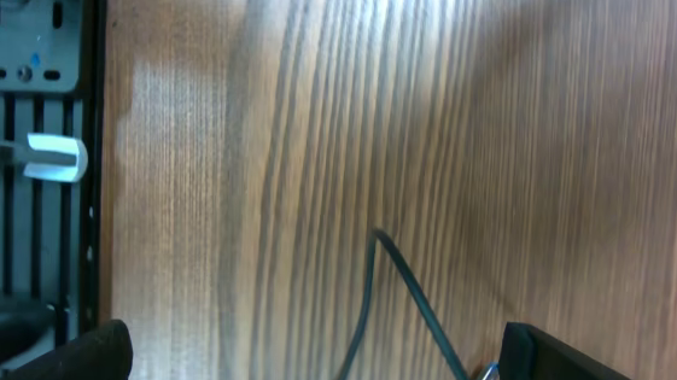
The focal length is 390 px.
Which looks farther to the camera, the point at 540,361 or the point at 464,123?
the point at 464,123

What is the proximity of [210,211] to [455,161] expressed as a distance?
0.505 feet

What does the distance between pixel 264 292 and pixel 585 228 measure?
195mm

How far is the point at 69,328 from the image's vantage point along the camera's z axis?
235mm

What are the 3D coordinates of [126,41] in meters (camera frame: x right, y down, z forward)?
(-0.137, -0.096, 0.248)

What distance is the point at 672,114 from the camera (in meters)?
0.227

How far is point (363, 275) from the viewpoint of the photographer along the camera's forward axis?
0.786 feet

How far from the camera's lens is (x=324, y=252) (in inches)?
9.49

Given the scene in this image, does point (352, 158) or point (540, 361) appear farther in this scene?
point (352, 158)

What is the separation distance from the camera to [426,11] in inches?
9.24

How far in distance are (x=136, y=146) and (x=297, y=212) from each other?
0.372 ft

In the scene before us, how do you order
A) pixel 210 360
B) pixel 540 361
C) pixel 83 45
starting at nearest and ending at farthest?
1. pixel 540 361
2. pixel 83 45
3. pixel 210 360

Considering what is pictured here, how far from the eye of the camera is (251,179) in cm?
24.3

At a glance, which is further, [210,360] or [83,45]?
[210,360]

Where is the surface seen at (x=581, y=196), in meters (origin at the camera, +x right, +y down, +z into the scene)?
(0.140, 0.004, 0.231)

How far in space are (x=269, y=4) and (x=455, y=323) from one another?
0.739ft

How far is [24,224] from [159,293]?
0.093m

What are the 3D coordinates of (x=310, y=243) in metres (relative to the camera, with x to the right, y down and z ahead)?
(-0.017, 0.033, 0.242)

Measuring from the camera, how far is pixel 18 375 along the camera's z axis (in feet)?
0.203

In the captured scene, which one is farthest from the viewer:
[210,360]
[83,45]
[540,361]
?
[210,360]

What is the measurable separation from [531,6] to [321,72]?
127mm

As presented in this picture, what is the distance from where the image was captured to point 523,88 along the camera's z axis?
0.761 feet

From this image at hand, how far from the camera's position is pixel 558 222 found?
0.232 meters
